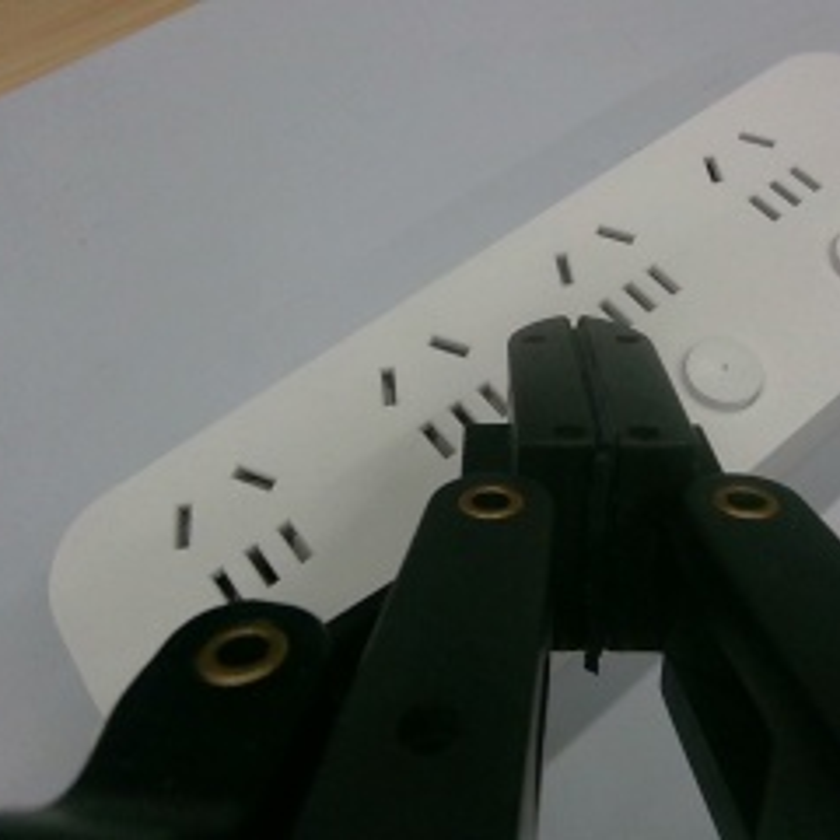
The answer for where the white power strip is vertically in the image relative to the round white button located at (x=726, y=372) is up.
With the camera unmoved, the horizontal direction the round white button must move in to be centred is left.
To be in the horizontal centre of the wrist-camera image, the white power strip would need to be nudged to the left.
